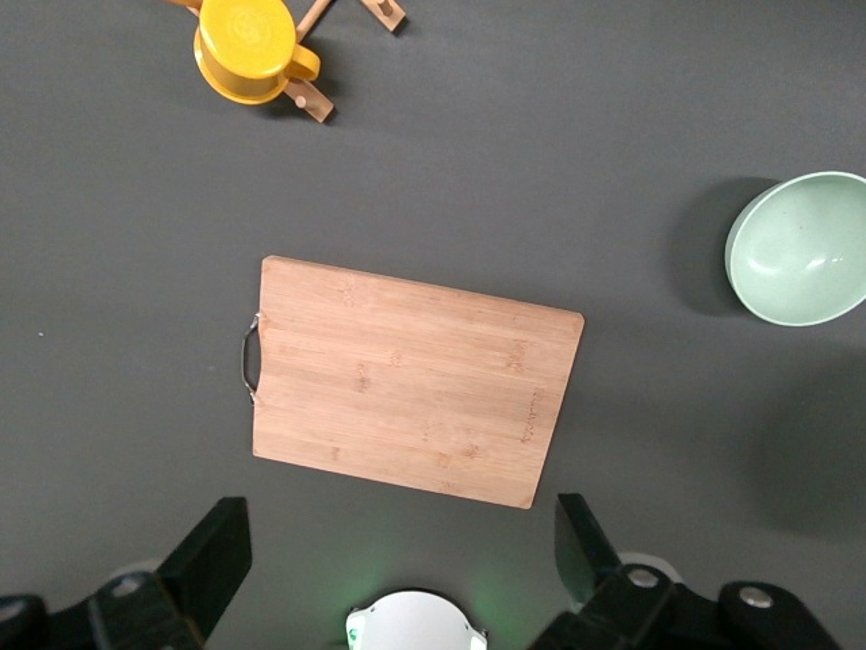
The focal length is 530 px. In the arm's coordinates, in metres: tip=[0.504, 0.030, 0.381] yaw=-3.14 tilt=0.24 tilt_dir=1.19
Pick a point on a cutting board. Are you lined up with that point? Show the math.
Cutting board: pixel (401, 382)
Spot straight below the gripper: (460, 274)
Offset right in the image ≈ -0.064 m
Offset up in the image ≈ -0.115 m
Image right, in the arm's axes = (cos(yaw), sin(yaw)) = (cos(-3.14), sin(-3.14)) = (-1.000, -0.002)
Image up, in the arm's axes = (-sin(yaw), cos(yaw)) = (0.002, -1.000)
Move = offset right × image right + offset up × image up = -0.064 × (-1.000, -0.002) + (-0.115) × (0.002, -1.000) = (0.064, 0.115) m
New position = tip + move = (0.504, 0.030) + (0.064, 0.115) = (0.568, 0.145) m
Length of the move = √(0.064² + 0.115²) = 0.132 m
Lined up (within 0.02 m)? 0.132 ≥ 0.02, so no
